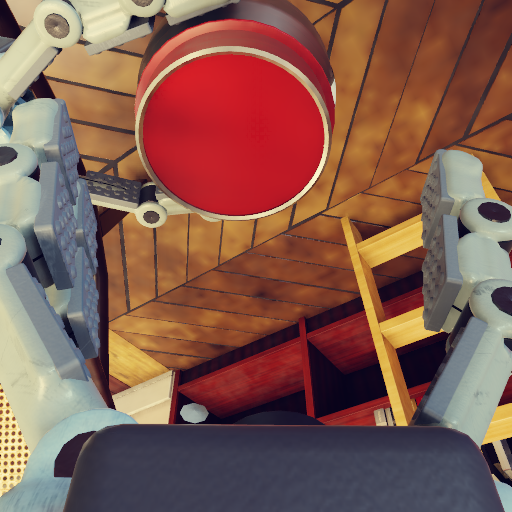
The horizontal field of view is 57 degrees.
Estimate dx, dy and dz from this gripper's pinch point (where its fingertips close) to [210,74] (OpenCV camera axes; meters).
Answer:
(-0.015, -0.034, 0.010)

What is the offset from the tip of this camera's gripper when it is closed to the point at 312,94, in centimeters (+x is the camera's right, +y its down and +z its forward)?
(1.8, -2.9, 1.3)

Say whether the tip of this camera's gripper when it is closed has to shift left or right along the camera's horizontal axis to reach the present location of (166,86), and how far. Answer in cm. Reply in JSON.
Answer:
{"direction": "left", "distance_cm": 3.0}

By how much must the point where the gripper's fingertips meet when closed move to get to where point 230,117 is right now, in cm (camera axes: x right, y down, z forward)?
(-0.9, -2.4, 2.0)

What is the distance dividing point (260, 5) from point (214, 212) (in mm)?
77

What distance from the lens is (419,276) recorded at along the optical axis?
1559mm

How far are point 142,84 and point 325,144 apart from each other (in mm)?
69

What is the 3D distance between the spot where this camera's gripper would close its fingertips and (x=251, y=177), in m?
0.04

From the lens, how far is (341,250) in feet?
4.95

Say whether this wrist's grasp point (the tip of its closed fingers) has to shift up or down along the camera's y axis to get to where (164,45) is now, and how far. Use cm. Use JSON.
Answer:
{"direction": "up", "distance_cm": 4.7}

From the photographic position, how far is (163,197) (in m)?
0.22

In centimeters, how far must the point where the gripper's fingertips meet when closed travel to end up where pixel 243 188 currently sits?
4.2

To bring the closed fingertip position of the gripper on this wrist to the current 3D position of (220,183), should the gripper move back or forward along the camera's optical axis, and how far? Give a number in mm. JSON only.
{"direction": "forward", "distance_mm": 40}

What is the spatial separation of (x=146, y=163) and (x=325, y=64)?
7.6cm

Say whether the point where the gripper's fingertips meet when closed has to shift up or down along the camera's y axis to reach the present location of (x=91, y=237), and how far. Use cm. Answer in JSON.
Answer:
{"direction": "down", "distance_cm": 1.9}

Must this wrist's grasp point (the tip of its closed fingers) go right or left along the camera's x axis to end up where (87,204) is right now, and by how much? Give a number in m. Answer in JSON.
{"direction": "left", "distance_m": 0.052}

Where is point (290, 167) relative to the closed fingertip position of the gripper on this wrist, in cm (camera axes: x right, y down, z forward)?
(1.3, -0.9, 3.5)

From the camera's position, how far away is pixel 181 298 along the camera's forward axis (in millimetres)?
1661

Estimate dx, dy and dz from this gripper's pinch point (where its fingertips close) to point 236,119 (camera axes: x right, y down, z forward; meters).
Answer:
(-0.007, -0.023, 0.021)

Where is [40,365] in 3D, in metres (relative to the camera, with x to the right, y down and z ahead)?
(-0.031, 0.016, 0.069)
